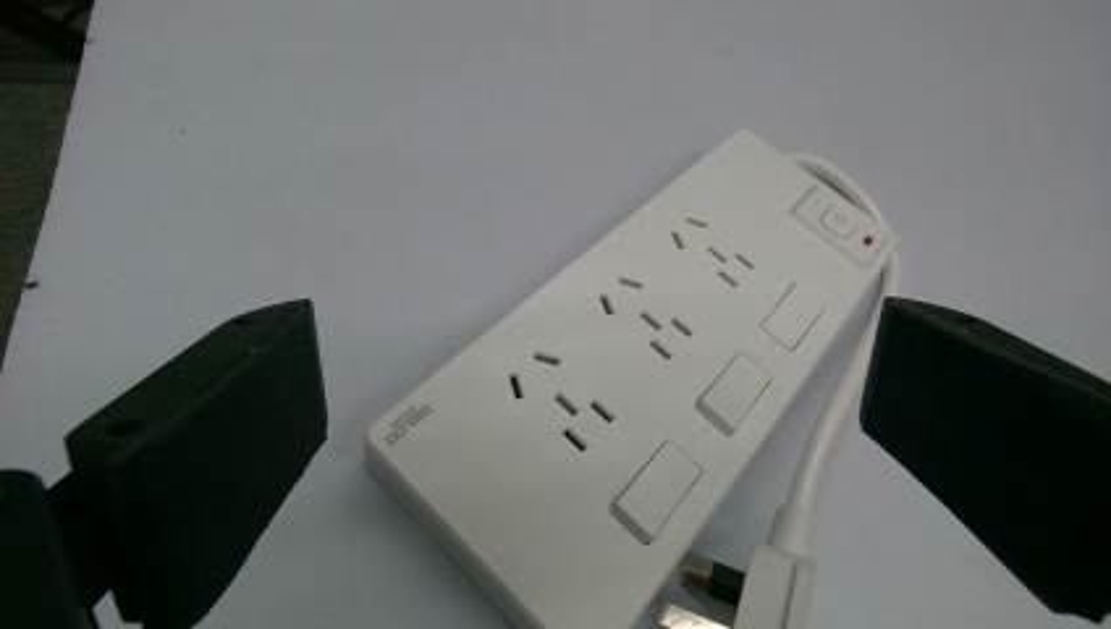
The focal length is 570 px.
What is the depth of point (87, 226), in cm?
19.4
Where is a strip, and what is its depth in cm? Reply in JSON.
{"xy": [630, 381], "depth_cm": 17.9}
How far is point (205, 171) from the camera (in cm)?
21.5
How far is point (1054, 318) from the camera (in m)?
0.268
